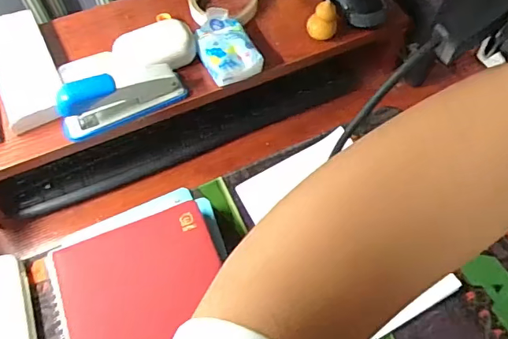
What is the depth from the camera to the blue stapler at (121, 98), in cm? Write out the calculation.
Opposite edges: (61, 117), (177, 73)
Real size across the line of sight ≈ 12.8 cm
Size in pixels = sqrt((177 - 61)^2 + (117 - 73)^2) = 124 px
Focal length ≈ 470 px
Distance from the camera = focal length * real size / size in pixels = 470 * 12.8 / 124 = 48.5 cm
